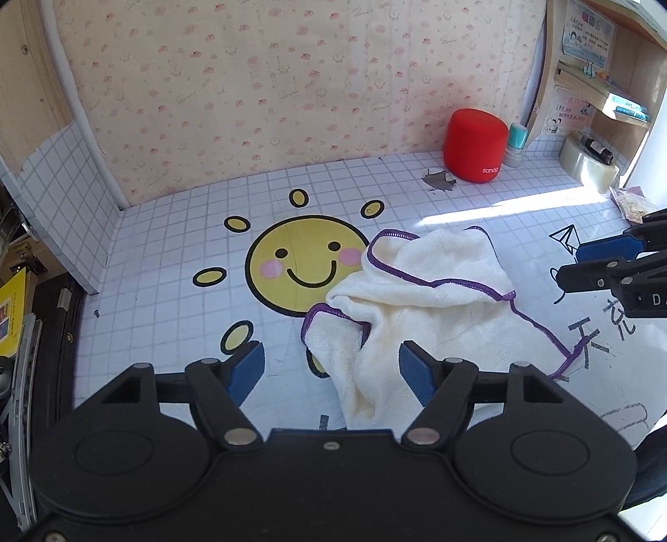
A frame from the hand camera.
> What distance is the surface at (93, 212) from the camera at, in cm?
26.8cm.
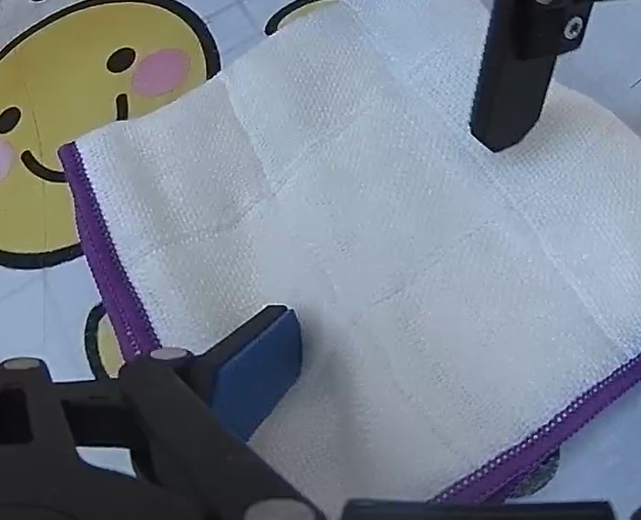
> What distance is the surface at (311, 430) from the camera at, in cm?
15.4cm.
